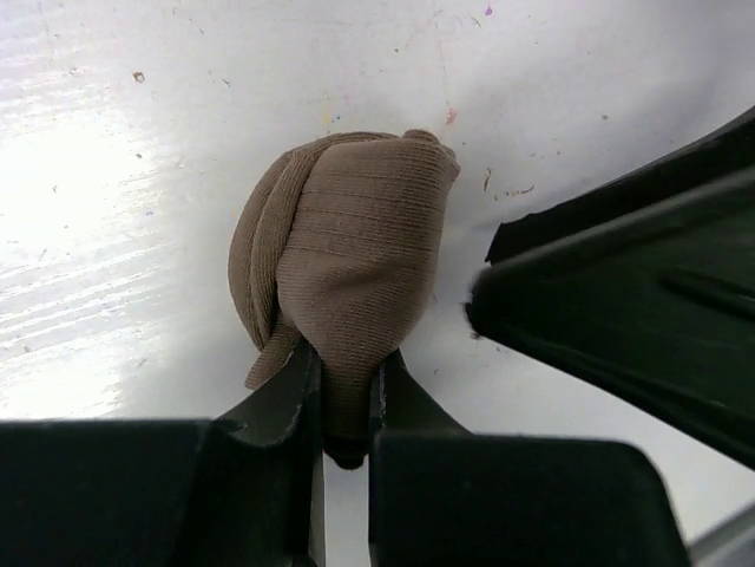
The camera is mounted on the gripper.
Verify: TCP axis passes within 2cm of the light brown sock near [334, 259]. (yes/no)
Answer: no
